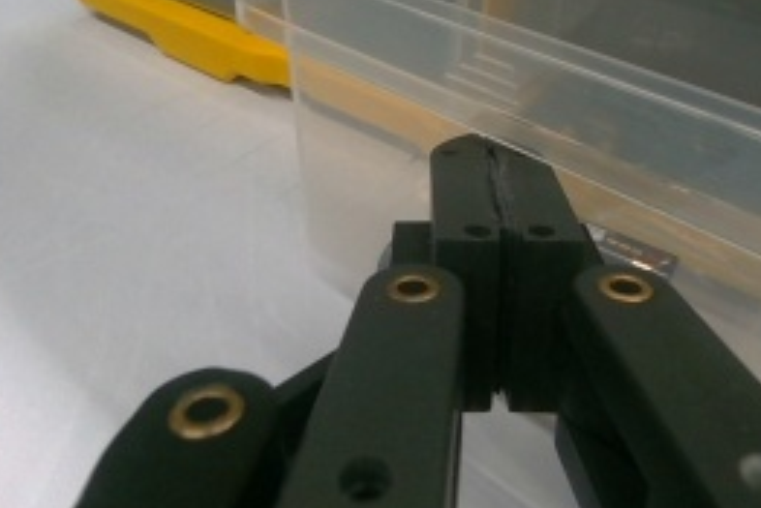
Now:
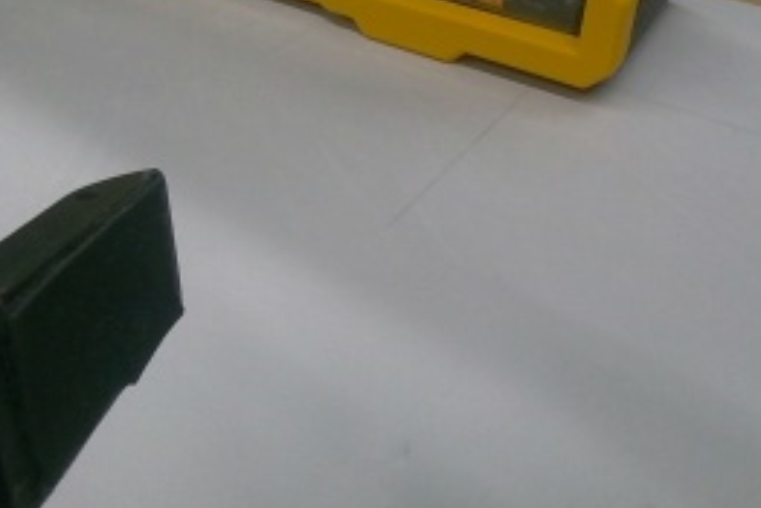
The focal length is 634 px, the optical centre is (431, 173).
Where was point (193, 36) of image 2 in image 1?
[246, 187]
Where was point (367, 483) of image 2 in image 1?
out of view
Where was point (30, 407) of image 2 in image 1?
on the gripper
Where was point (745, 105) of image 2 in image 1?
out of view
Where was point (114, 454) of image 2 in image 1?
out of view
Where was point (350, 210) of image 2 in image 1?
out of view
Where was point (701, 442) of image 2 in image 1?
out of view
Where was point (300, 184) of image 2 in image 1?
out of view
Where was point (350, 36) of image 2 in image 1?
hidden
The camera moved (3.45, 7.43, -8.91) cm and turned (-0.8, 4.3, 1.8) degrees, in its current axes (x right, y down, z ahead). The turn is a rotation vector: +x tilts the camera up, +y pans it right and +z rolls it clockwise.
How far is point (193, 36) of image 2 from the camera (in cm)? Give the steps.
Same point in image 1: (246, 187)
Lens distortion: small
With the camera's turn undone = (246, 187) rotated by (0.8, -4.3, -1.8) degrees = (194, 185)
Parallax in y = 185 - 36 = 149 px
Pixels from centre = 185 - 173 = 12 px
Depth = (focal length * move down - pixels from centre * move ahead) / parallax = (634 * 7.43 - 12 * (-8.91)) / 149 = (4710.62 - (-106.92)) / 149 = 4817.54 / 149 = 32.3 cm
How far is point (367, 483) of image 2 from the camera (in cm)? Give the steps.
Same point in image 1: out of view, so can't triangulate
Estimated depth ≈ 14.7 cm
